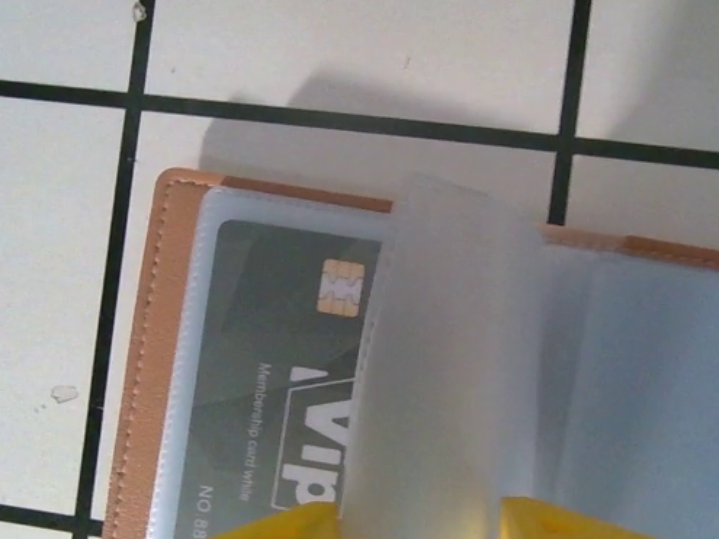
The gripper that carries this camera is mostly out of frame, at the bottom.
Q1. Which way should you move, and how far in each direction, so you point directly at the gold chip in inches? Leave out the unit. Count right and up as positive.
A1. (-0.6, 1.0)

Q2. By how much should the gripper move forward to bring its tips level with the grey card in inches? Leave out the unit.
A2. 1.3

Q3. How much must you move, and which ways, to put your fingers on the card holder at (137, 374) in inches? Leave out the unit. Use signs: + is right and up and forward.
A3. (-2.4, 0.2, 1.5)

